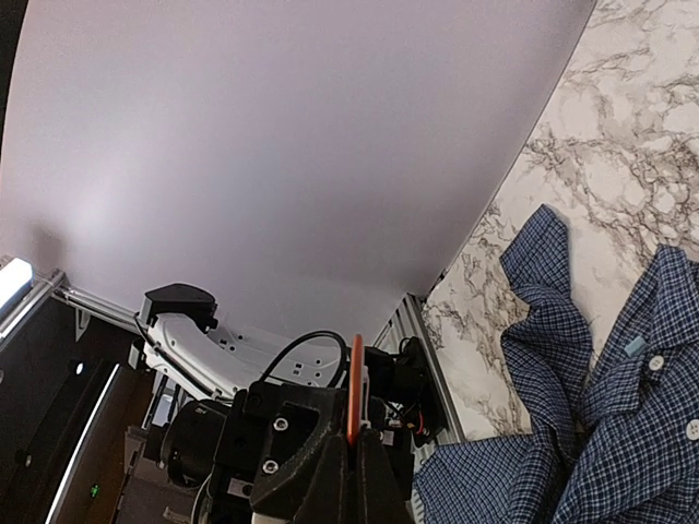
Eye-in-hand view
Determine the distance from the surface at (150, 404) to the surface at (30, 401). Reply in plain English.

roughly 164.0 cm

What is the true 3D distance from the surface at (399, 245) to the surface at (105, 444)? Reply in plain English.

They're about 488.5 cm apart.

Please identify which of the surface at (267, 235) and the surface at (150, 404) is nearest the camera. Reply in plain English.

The surface at (267, 235) is nearer.

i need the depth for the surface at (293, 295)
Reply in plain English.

Close to 73.8 cm.

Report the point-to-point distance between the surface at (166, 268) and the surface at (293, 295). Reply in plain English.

That's roughly 26.0 cm.

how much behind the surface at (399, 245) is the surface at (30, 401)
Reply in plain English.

Depth difference is 260.2 cm.

